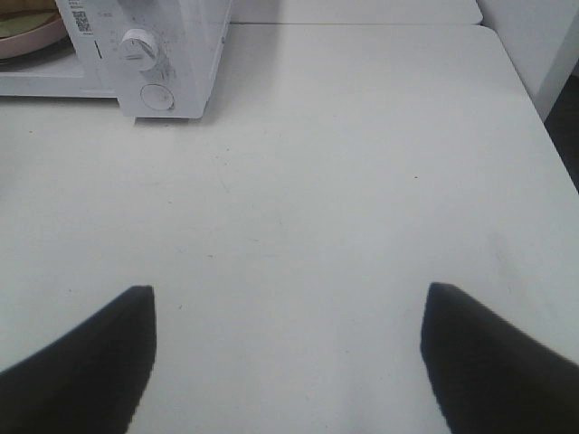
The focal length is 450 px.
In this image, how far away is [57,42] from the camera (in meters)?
0.562

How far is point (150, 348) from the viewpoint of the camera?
0.115 metres

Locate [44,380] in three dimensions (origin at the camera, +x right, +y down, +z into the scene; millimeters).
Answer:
(-39, 29, 74)

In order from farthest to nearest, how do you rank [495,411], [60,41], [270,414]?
[60,41] → [270,414] → [495,411]

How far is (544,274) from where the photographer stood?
1.332 feet

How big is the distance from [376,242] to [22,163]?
394 millimetres

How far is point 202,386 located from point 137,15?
0.335 m

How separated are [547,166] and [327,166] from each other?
239mm

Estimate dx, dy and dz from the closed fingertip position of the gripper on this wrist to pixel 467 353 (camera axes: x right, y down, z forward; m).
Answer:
(0.037, 0.001, -0.024)

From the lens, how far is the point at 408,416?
329 millimetres

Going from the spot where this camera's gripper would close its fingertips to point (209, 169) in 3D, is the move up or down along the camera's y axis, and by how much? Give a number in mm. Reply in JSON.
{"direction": "up", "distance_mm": 64}

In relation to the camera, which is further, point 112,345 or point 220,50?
point 220,50

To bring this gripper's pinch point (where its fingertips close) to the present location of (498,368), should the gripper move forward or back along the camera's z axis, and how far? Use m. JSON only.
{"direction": "back", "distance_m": 0.036}

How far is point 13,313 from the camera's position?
38.7cm

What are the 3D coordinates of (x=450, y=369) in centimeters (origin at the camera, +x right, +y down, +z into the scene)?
(3.7, 3.9, 10.4)

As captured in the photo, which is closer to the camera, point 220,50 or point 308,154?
point 308,154

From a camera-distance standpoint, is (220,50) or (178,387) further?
(220,50)

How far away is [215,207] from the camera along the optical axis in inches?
18.06

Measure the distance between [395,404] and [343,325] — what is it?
70mm

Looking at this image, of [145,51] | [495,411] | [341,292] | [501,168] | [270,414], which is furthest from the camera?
[501,168]

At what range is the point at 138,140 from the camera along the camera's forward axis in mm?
524

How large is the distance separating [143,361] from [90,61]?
17.35 inches

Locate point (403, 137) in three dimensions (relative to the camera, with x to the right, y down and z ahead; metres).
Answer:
(0.132, -0.072, 0.526)

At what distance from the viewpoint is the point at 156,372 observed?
0.354m

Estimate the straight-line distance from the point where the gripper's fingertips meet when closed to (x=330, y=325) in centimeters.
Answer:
26.7

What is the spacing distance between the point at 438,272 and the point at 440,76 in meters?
0.311

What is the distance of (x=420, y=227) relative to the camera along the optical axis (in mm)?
440
